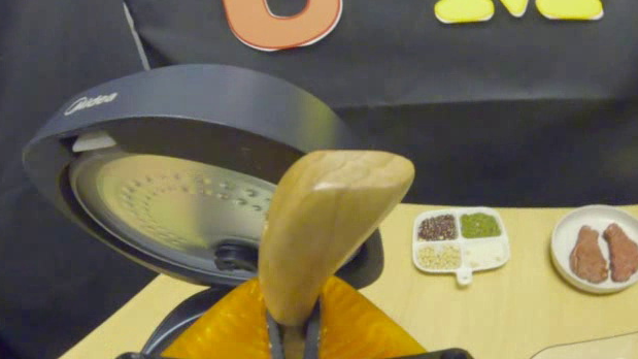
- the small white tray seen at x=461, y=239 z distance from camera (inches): 20.1
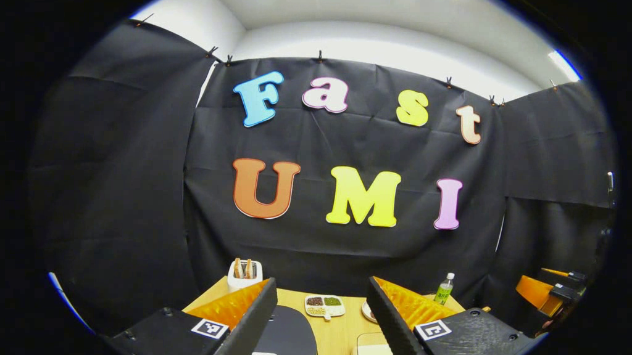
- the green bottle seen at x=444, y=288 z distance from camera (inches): 18.8
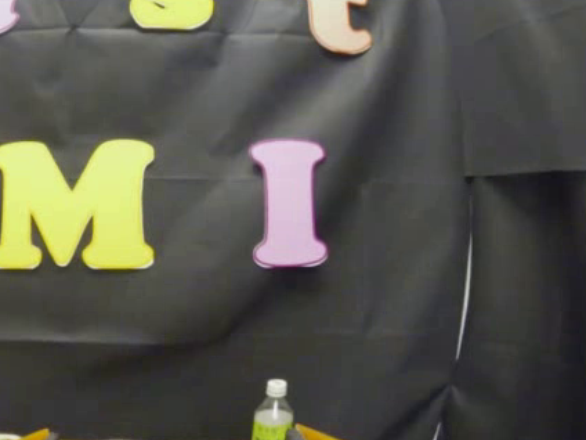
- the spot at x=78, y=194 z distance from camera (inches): 33.5
